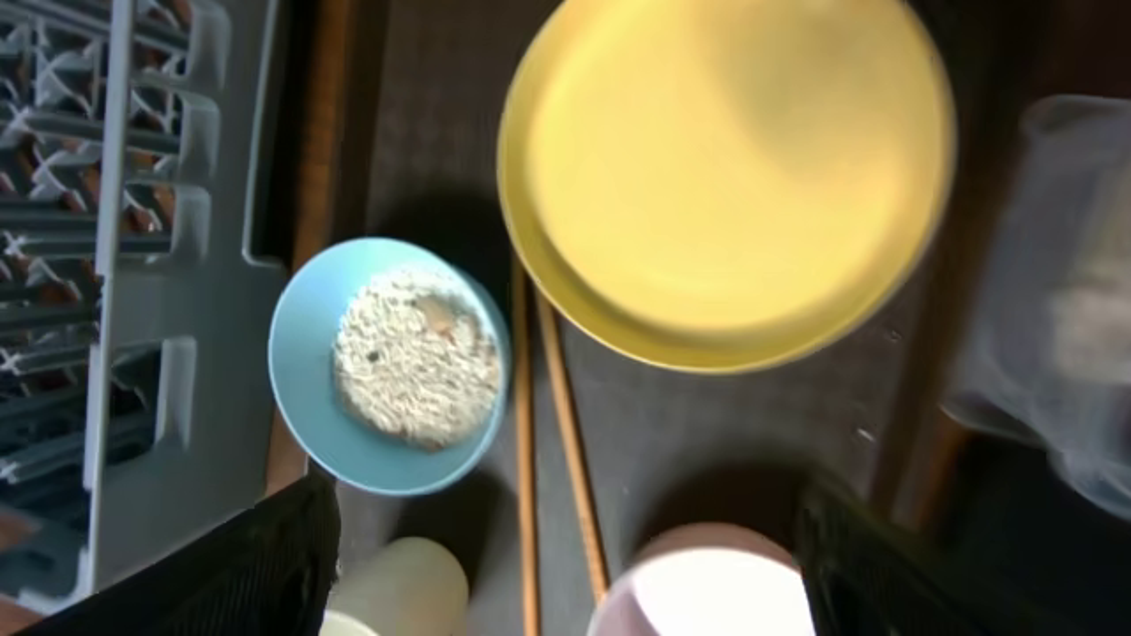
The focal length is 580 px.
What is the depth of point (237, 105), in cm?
26.2
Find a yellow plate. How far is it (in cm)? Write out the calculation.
Pixel: (728, 133)
Endpoints: (500, 186), (948, 186)
Size in the image = 948 − 500 = 448 px
True size ≈ 19.2 cm
Depth = focal length × true size ÷ size in the image = 580 × 19.2 ÷ 448 = 24.9 cm
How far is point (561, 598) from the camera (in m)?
0.308
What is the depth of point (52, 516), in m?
0.309
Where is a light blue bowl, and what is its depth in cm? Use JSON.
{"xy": [371, 460], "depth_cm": 28.4}
